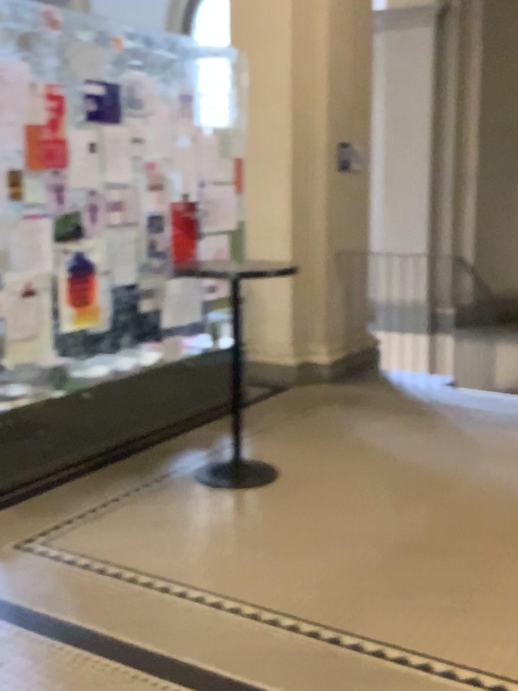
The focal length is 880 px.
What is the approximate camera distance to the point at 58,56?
4388 millimetres

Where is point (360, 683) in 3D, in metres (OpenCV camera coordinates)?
(0.31, 1.04, 2.73)

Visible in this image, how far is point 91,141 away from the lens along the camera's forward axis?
15.3 ft

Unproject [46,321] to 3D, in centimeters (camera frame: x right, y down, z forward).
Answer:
(-110, -13, 456)

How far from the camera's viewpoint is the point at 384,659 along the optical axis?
2865mm

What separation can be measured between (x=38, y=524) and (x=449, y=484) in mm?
2025

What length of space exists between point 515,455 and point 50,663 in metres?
2.93

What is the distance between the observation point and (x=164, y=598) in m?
3.28

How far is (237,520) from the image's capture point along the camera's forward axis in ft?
13.3

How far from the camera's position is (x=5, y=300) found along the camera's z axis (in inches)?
167

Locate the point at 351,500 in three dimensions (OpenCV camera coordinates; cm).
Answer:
(45, 75, 428)

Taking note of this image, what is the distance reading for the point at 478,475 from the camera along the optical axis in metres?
4.57

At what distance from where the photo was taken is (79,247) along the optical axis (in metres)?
4.69

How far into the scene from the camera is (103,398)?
4.94 metres
